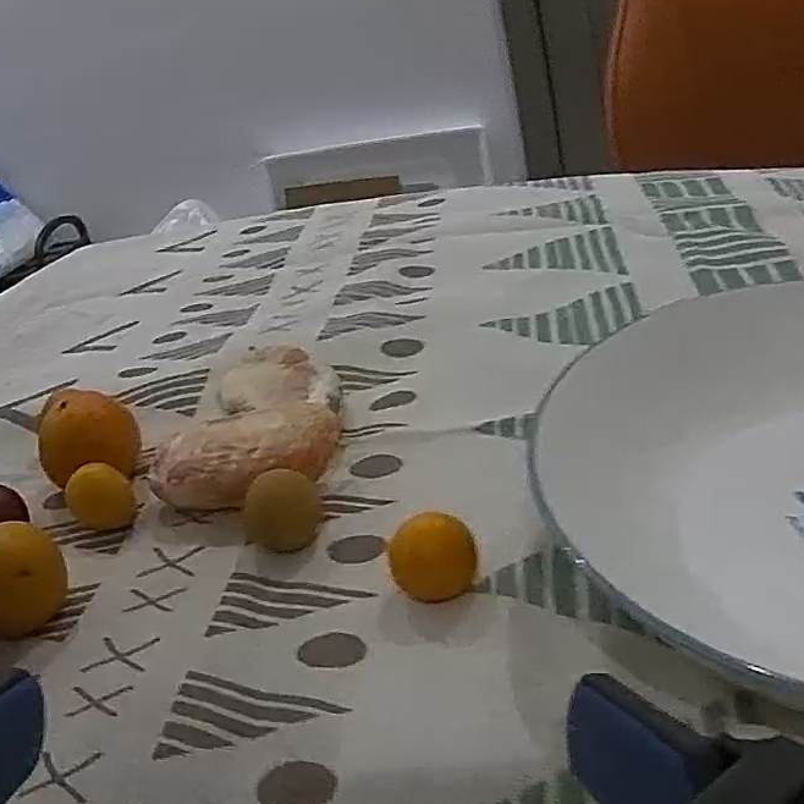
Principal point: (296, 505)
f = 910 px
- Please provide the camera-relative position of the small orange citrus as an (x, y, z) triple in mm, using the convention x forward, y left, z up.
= (243, -34, -25)
